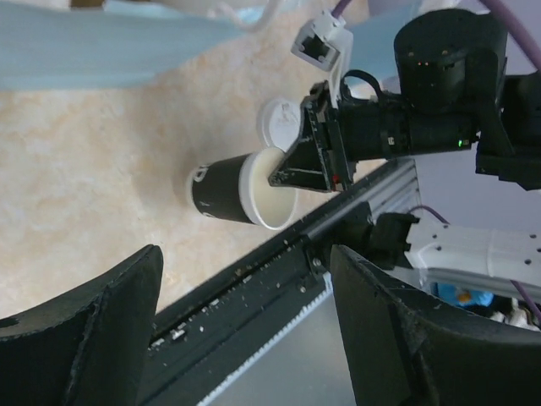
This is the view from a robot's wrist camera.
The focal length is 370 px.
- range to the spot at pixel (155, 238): 44.5 centimetres
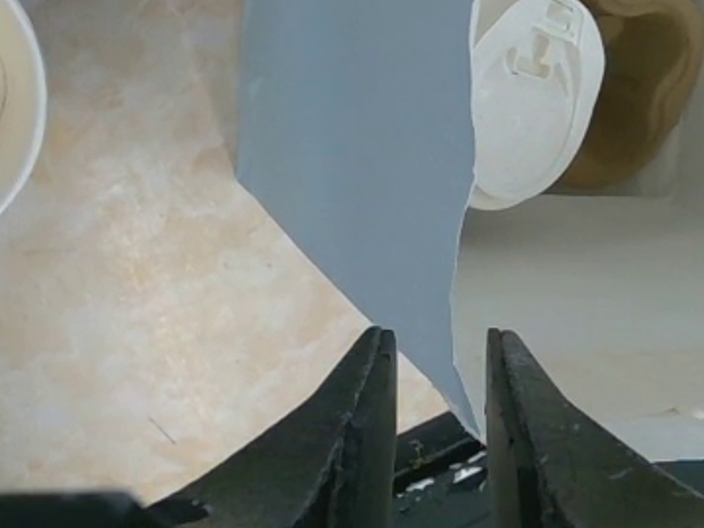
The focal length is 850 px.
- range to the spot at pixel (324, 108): 25.6 centimetres
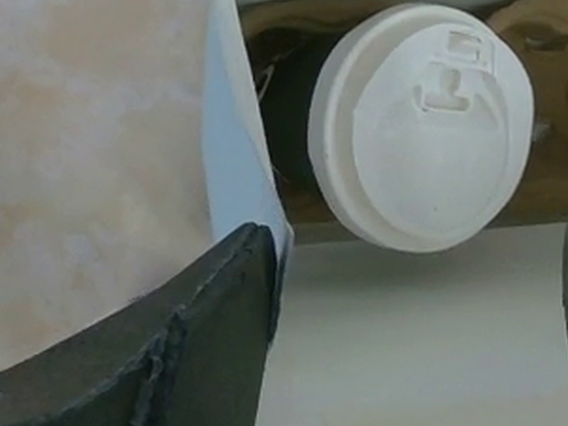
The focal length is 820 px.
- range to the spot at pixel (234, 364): 12.1 centimetres
